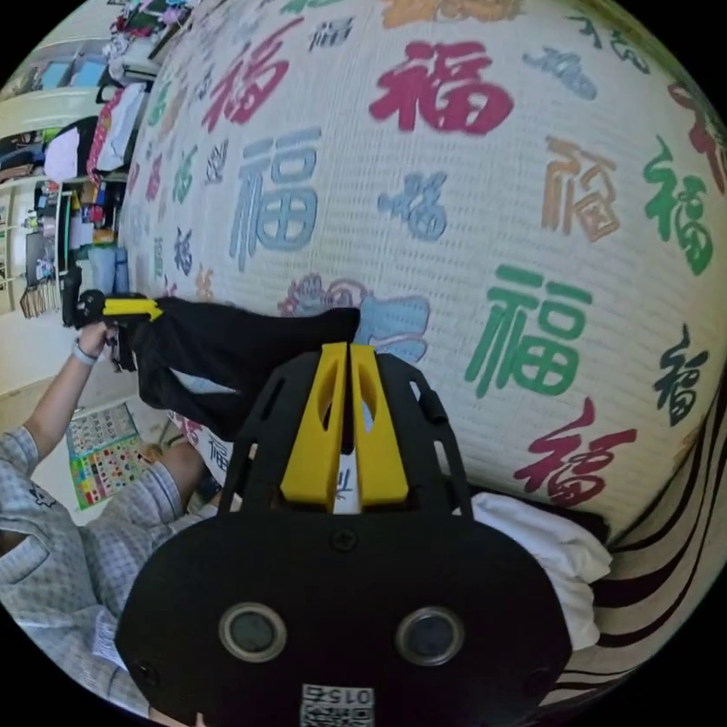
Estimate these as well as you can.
The 3D distance between the spot at (356,572) and the spot at (482,516) comes to 0.162 m.
The spot at (349,494) and the spot at (296,530) sit about 0.279 m from each other.
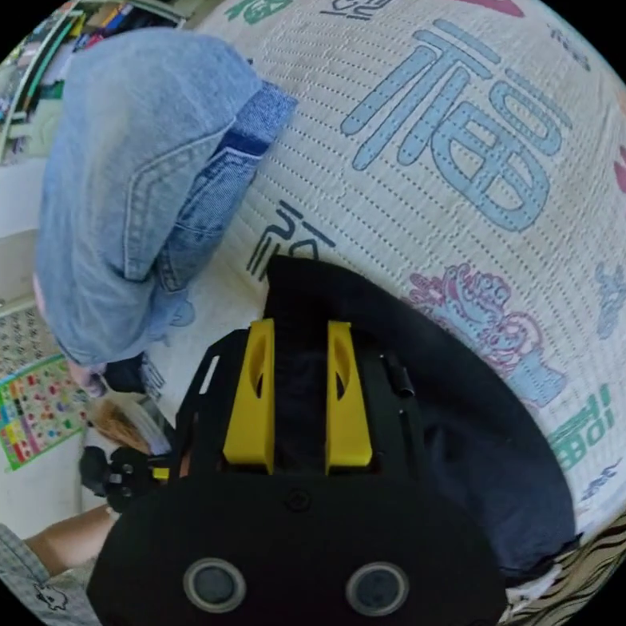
The 3D distance between the spot at (407,196) and the spot at (497,374) comes to 0.131 m.
The spot at (271,519) and the spot at (362,287) sit about 0.130 m from each other.
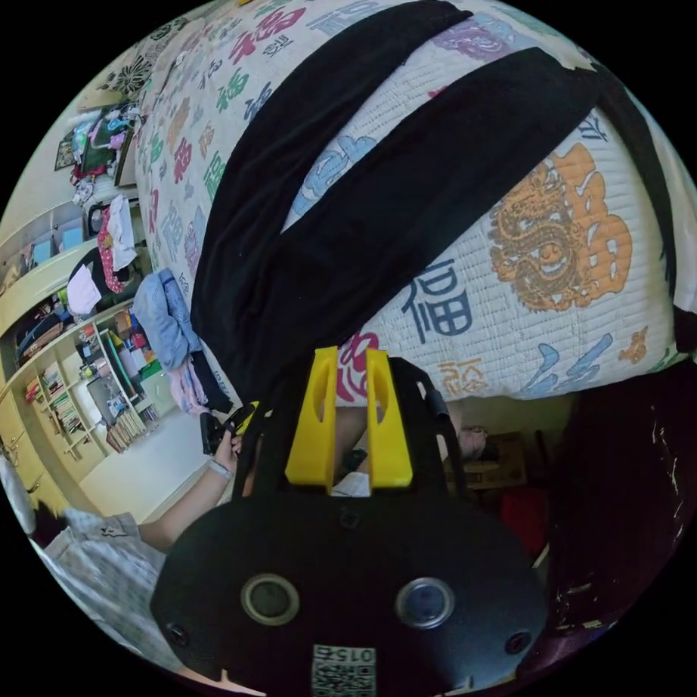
The 3D distance between the spot at (482,345) and the spot at (288,190) comes to 0.276 m.
The spot at (386,231) and the spot at (483,358) sit about 0.159 m from each other.
